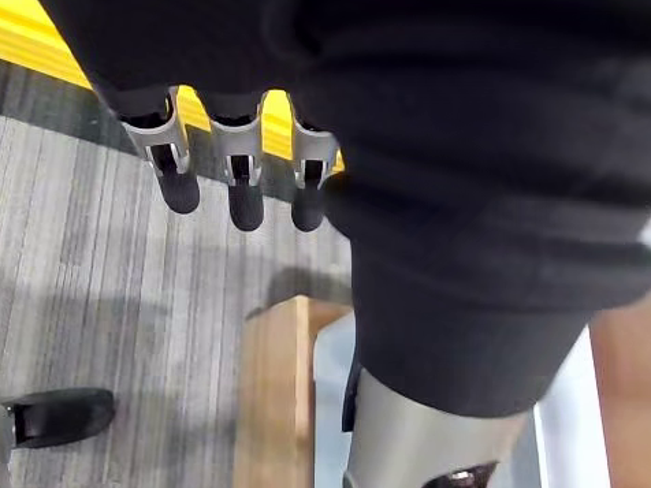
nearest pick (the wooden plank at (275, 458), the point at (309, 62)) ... the point at (309, 62)
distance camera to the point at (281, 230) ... 28 inches
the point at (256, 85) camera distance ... 3 inches
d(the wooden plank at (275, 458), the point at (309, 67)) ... 24 inches
